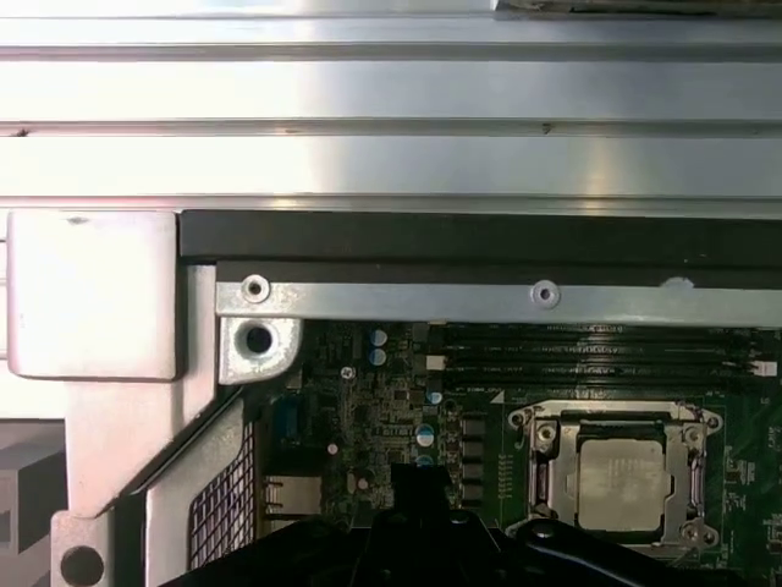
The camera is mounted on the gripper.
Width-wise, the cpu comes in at 44 mm.
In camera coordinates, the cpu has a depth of 227 mm.
